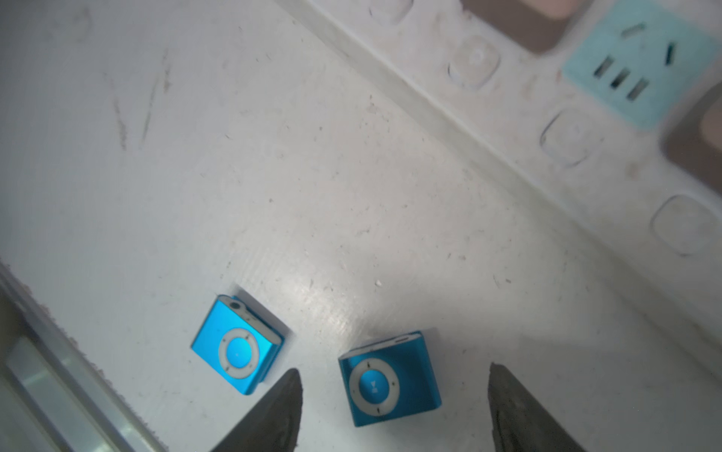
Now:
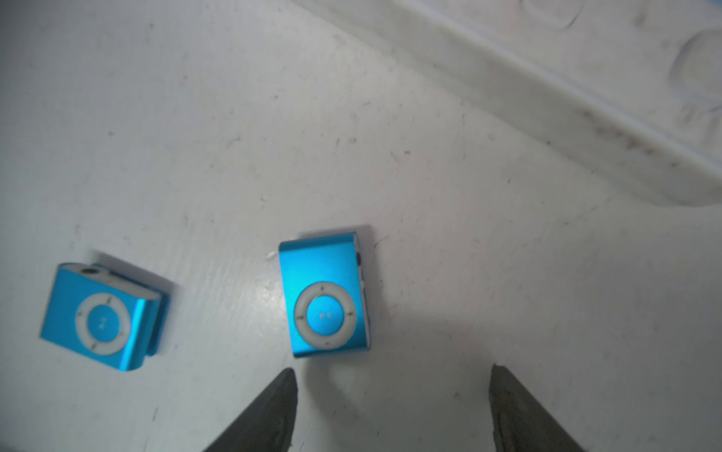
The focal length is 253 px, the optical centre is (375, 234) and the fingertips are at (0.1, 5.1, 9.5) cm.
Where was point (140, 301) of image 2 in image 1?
[268, 343]
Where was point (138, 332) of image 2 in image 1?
[260, 366]
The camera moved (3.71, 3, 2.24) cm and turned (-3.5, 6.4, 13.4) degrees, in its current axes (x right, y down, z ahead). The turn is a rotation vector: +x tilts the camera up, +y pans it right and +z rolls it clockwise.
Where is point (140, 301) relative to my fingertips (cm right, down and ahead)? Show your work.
Match in image 1: (268, 343)
Lens distortion: small
With the camera's turn undone = (268, 343) rotated by (3.5, -6.4, -13.4) degrees = (264, 355)
Shift in x = 264 - 140 = 124 px
Pixels from centre = 264 - 375 = -111 px
Depth = (focal length · move right - pixels from centre · move ahead) / shift = (253 · 3.71 - (-111) · 2.24) / 124 = (938.63 - (-248.64)) / 124 = 1187.27 / 124 = 9.6 cm
Right of the camera ≈ -9.0 cm
Down from the camera ≈ 2.4 cm
Offset = (right, down, depth) - fingertips = (-9.0, 2.4, 9.6) - (0.1, 5.1, 9.5) = (-9.1, -2.7, 0.1) cm
Between the fingers? no
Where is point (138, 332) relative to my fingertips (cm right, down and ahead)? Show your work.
Match in image 1: (260, 366)
Lens distortion: small
With the camera's turn undone = (260, 366) rotated by (3.5, -6.4, -13.4) degrees = (262, 380)
Shift in x = 262 - 138 = 124 px
Pixels from centre = 262 - 375 = -113 px
Depth = (focal length · move right - pixels from centre · move ahead) / shift = (253 · 3.71 - (-113) · 2.24) / 124 = (938.63 - (-253.12)) / 124 = 1191.75 / 124 = 9.6 cm
Right of the camera ≈ -9.1 cm
Down from the camera ≈ 3.4 cm
Offset = (right, down, depth) - fingertips = (-9.1, 3.4, 9.6) - (0.1, 5.1, 9.5) = (-9.2, -1.7, 0.1) cm
Between the fingers? no
